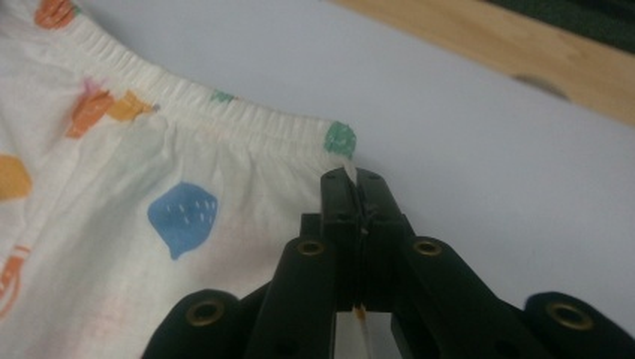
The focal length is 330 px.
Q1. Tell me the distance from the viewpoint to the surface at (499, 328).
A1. 50 millimetres

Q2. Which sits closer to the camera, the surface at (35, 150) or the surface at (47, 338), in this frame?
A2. the surface at (47, 338)

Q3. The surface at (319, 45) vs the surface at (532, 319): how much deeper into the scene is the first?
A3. 134 millimetres

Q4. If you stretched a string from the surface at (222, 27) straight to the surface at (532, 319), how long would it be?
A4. 200 millimetres

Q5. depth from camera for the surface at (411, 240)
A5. 73 millimetres

